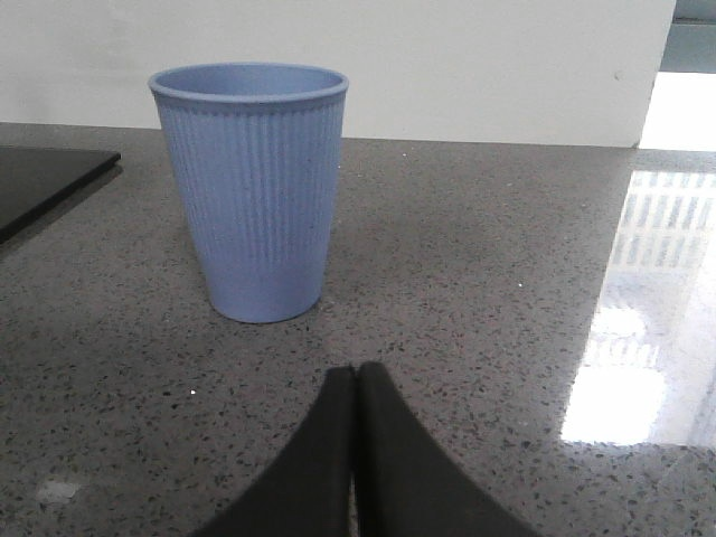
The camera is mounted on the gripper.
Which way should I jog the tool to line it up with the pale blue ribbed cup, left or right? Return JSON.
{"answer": "left"}
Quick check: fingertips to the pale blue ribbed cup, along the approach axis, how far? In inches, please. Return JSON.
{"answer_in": 4.6}
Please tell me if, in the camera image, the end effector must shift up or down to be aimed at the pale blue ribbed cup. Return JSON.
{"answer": "up"}
